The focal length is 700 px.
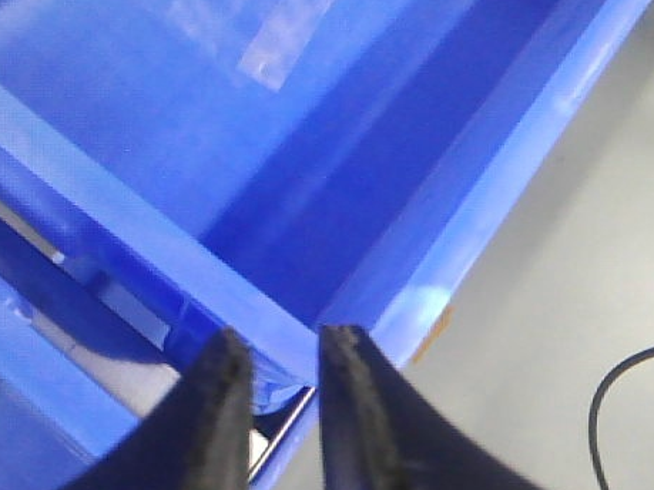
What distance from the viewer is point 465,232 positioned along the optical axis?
0.246 meters

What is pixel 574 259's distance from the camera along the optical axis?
4.335ft

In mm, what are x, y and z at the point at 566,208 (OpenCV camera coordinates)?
(451, -70, 1358)

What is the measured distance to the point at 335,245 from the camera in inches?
16.11

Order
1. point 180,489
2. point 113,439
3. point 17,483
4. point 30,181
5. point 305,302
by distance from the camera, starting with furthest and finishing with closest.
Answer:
point 305,302, point 17,483, point 30,181, point 113,439, point 180,489

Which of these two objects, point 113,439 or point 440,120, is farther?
point 440,120

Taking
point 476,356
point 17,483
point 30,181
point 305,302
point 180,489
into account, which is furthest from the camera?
point 476,356

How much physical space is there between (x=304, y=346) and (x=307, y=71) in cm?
26.3

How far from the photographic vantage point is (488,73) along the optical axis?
47.0 centimetres

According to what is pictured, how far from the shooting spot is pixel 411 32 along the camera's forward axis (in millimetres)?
469

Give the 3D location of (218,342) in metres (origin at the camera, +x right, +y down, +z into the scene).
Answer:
(-0.019, 0.017, 0.120)

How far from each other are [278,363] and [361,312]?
0.064 meters

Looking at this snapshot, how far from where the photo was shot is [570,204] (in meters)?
1.363

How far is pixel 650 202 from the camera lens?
1.389 metres

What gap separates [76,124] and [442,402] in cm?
93.1

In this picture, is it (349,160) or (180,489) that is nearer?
(180,489)

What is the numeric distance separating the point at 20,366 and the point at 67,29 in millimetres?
271

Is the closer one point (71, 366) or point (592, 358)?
point (71, 366)

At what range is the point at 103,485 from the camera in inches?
2.96

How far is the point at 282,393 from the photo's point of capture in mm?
336

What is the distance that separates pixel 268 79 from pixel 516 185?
22.1cm

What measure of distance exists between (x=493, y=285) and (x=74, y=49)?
1.005 meters

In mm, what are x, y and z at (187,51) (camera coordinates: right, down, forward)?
(-86, -119, 423)
